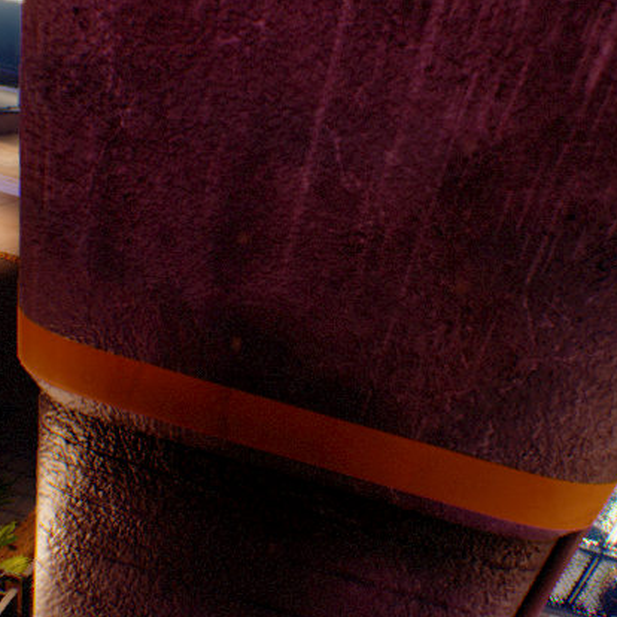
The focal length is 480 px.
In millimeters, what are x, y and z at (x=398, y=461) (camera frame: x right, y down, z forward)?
(452, 736, 2413)

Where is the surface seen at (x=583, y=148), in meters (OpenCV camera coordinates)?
(1.02, -0.60, 1.65)

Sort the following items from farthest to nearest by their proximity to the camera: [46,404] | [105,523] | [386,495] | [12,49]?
[12,49], [105,523], [46,404], [386,495]

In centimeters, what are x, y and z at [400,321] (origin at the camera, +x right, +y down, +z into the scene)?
(41, 5, 209)

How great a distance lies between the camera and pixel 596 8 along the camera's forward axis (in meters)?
1.46

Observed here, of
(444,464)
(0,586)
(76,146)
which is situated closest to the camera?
(76,146)

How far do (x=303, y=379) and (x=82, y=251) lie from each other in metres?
1.17

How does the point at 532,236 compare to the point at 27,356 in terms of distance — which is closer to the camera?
the point at 532,236

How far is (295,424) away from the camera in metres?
2.42

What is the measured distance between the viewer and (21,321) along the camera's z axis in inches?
103

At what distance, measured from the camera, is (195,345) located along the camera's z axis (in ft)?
7.63

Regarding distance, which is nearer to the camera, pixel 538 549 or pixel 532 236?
pixel 532 236

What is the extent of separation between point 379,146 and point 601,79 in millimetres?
812

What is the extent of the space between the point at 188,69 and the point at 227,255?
763 millimetres

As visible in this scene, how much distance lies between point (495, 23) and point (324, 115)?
683 millimetres

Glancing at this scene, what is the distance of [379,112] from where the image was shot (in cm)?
173

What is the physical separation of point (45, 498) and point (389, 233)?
2.70 m

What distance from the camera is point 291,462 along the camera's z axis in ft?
8.40

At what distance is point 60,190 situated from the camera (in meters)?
2.13

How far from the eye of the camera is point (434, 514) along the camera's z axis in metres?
2.59

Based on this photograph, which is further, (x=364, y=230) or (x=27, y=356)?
(x=27, y=356)

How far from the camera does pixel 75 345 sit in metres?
2.46

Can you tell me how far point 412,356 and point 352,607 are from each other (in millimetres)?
1760
